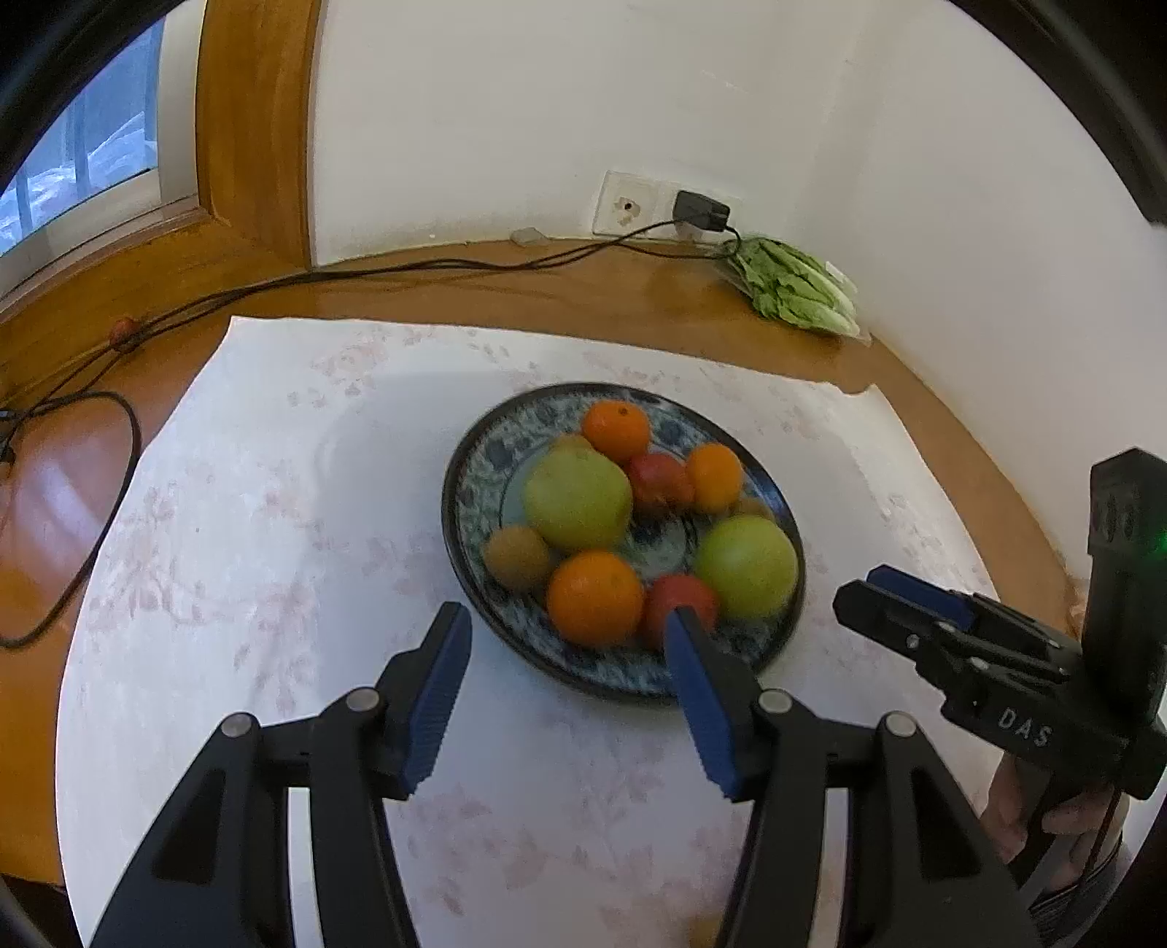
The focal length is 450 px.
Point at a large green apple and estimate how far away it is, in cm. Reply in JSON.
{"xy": [577, 498], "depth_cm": 16.4}
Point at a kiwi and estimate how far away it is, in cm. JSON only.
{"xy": [516, 554], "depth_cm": 16.1}
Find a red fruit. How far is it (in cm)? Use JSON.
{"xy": [675, 591], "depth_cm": 15.8}
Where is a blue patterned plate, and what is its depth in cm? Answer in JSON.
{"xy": [496, 456], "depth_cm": 20.9}
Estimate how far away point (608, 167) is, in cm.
41.9
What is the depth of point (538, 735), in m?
0.146
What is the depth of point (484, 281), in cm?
36.5
